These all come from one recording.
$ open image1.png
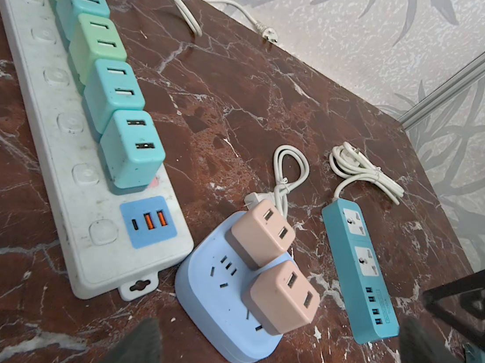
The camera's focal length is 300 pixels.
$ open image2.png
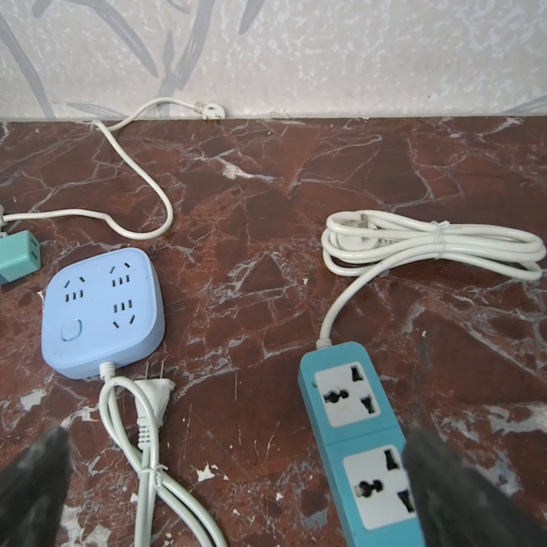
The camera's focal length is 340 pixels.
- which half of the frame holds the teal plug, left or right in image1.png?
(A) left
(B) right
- A
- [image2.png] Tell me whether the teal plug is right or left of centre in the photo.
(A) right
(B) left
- B
